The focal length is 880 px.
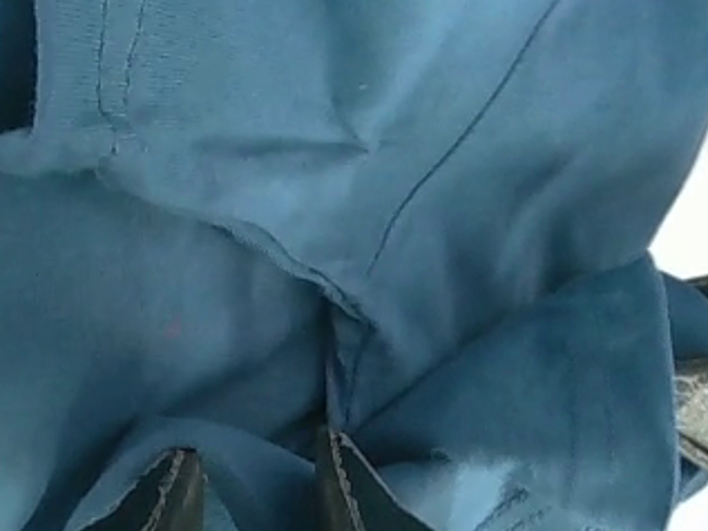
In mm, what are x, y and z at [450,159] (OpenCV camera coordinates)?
(20, -22, 191)

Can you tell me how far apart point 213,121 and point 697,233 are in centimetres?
27.4

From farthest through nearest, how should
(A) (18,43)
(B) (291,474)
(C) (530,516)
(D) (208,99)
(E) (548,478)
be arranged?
1. (C) (530,516)
2. (E) (548,478)
3. (B) (291,474)
4. (D) (208,99)
5. (A) (18,43)

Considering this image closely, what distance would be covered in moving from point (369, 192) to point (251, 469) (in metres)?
0.06

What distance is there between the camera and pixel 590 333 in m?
0.20

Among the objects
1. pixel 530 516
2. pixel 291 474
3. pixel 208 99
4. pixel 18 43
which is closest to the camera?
pixel 18 43

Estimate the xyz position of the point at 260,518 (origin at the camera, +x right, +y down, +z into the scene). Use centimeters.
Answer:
(-1.6, 4.3, 14.5)

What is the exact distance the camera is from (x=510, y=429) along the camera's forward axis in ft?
0.63

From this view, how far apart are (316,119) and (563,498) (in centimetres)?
10.0

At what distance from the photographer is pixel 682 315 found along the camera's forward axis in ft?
0.72

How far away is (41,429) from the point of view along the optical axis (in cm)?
14.4

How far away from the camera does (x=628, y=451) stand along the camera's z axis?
188mm

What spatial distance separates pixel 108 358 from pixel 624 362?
110 millimetres

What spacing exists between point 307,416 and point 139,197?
0.07m

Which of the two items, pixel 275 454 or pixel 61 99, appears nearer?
pixel 61 99

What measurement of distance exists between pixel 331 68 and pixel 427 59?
2.0 cm

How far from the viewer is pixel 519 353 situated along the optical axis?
20.0 cm

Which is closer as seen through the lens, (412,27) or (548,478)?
(412,27)

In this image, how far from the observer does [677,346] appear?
0.22m

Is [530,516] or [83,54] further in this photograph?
[530,516]

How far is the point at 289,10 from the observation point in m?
0.14

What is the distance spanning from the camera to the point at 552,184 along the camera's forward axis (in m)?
0.22

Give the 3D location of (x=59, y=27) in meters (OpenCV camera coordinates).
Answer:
(-0.038, -0.030, 0.112)
